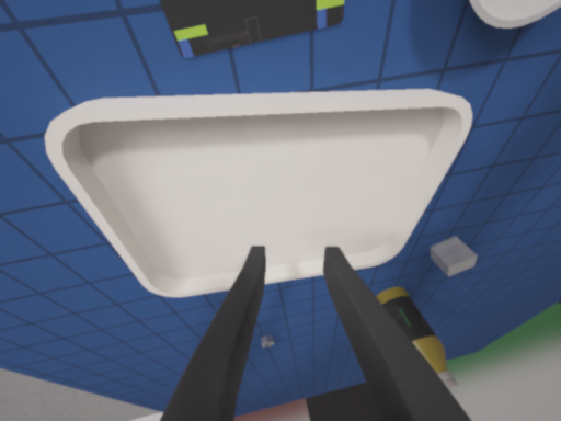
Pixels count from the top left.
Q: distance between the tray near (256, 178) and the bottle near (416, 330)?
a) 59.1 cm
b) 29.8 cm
b)
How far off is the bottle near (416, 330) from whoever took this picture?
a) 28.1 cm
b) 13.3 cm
a)
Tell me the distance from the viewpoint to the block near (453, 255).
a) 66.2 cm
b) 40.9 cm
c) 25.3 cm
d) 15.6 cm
c)
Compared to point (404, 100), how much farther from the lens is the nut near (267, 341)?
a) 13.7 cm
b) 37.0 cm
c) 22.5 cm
c)
